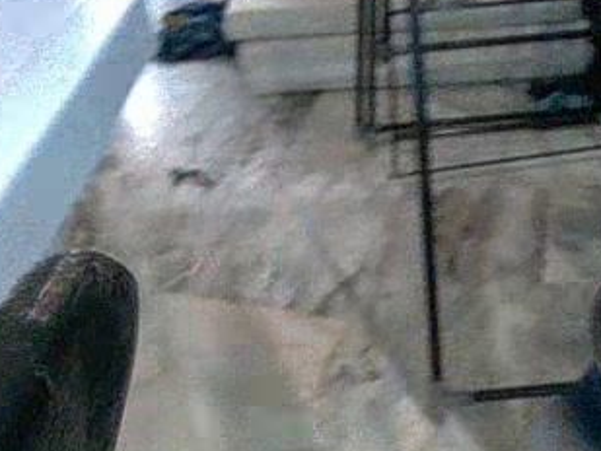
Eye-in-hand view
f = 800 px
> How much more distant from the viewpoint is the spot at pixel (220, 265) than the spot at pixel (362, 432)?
Estimated 1.0 feet.
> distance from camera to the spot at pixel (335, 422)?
Approximately 3.4 feet.
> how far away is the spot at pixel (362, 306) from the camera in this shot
Looks like 4.0 feet.
